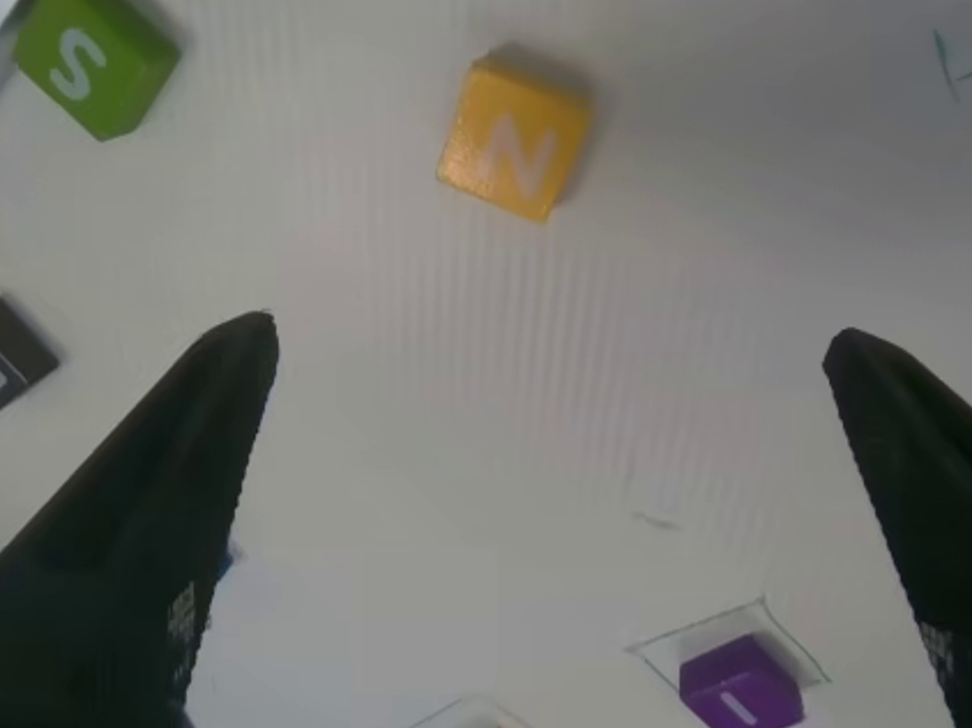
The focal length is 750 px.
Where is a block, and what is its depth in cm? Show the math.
Location: (95, 56)
Edges: (50, 97), (132, 6)
Span in the image = sqrt((132 - 50)^2 + (97 - 6)^2) = 122 px
True span: about 3.2 cm
Distance = focal length * true span / span in the image = 750 * 3.2 / 122 = 19.7 cm
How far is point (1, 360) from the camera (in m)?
0.24
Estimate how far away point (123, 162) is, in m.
0.22
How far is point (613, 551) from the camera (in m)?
0.25
